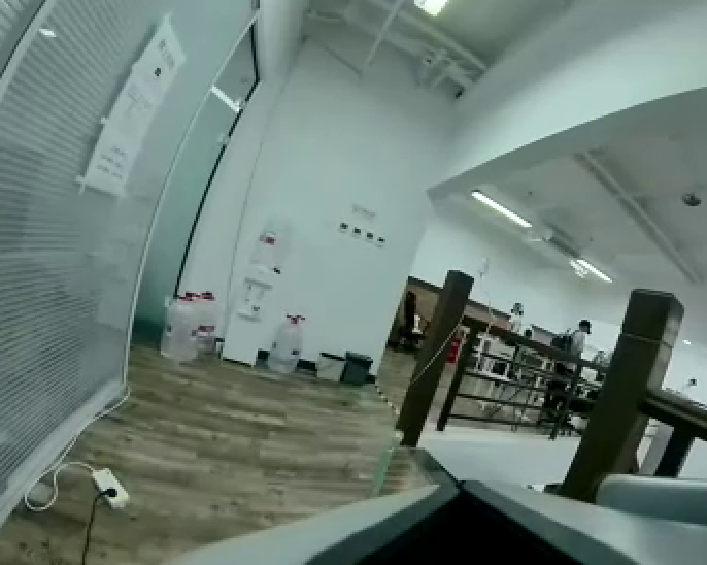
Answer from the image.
**what is distance of the spot at pixel (545,440) to the camera**
Roughly 2.39 m.

**Between the spot at pixel (250,382) and the spot at pixel (328,378), what's the distance?**
Roughly 0.86 m.

**Let me check the distance from the spot at pixel (615,69) to the spot at pixel (705,399).**
Roughly 5.53 m.

**Which of the spot at pixel (250,382) and the spot at pixel (328,378) is at the greater distance from the camera?**
The spot at pixel (328,378).

